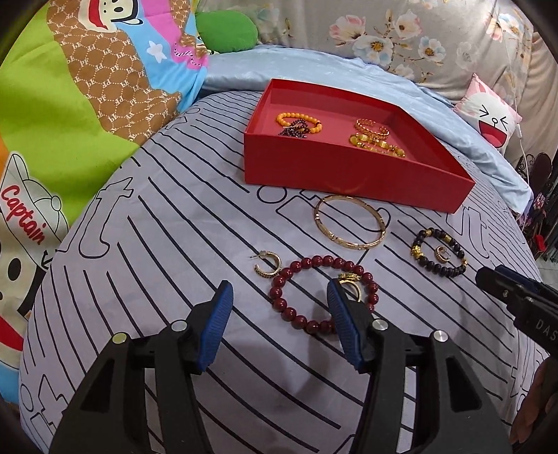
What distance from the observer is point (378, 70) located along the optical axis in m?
0.790

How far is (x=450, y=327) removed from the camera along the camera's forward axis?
0.114 m

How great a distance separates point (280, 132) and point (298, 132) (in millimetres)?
26

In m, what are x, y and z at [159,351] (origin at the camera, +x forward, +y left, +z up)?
(0.058, 0.042, -0.043)

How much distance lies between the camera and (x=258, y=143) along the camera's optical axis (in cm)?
15.2

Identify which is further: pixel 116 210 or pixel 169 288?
pixel 116 210

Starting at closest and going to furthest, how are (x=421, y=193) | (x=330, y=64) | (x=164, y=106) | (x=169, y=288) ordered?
(x=169, y=288) < (x=421, y=193) < (x=164, y=106) < (x=330, y=64)

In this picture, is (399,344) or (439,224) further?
(439,224)

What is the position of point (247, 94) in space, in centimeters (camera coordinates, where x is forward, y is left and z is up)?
(36.6, 6.3, 26.2)

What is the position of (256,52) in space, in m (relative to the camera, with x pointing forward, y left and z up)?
(0.706, 0.095, 0.754)

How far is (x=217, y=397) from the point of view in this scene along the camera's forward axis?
0.083m

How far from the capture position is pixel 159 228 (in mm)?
146

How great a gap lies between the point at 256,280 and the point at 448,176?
0.195 meters

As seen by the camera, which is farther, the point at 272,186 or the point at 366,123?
the point at 366,123

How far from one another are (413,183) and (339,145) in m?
0.084

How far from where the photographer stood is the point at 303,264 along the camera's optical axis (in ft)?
0.457

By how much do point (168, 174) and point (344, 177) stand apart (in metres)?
0.163

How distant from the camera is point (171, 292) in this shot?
11.7 centimetres

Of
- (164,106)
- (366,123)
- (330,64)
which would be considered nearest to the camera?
(164,106)

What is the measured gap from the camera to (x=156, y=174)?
0.185 m

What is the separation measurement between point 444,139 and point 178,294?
58.8 centimetres

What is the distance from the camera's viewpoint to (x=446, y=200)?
0.179 meters

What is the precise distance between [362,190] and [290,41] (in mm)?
1121
